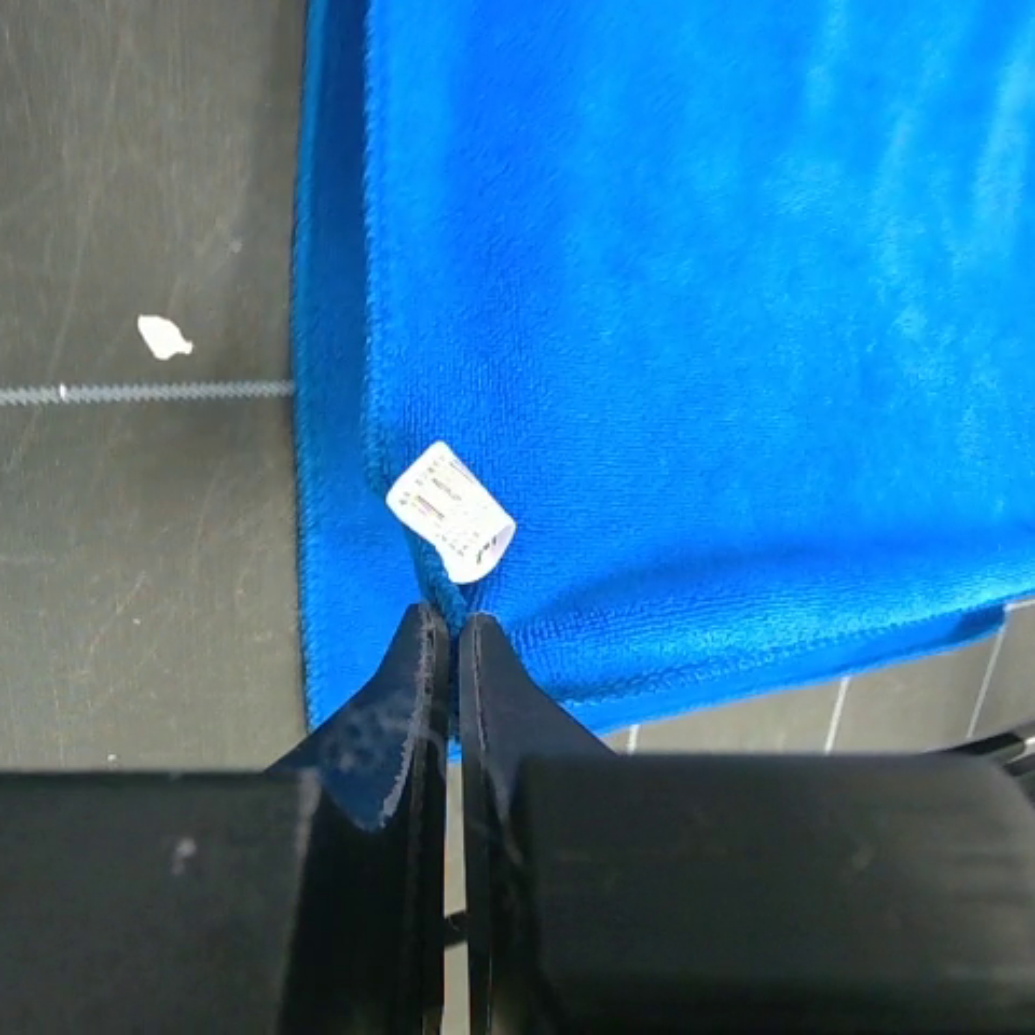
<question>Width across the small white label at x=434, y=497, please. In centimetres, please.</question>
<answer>1.4 centimetres.</answer>
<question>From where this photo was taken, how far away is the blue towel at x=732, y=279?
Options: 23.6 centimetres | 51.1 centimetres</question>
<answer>23.6 centimetres</answer>
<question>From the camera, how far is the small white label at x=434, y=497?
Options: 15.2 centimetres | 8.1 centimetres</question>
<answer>15.2 centimetres</answer>
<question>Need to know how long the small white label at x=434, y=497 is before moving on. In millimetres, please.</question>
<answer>23 millimetres.</answer>
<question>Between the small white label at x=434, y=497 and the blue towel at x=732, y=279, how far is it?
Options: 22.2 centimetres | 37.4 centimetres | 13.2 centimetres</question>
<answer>13.2 centimetres</answer>
